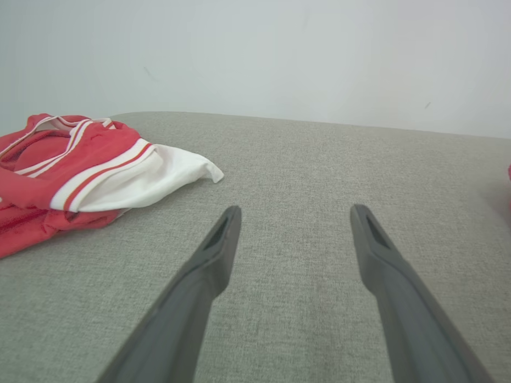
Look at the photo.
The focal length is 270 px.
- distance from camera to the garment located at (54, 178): 18.6 centimeters
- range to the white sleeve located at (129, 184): 21.8 centimeters
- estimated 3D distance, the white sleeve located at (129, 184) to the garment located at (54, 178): 4.9 centimeters
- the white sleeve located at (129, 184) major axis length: 11.8 centimeters
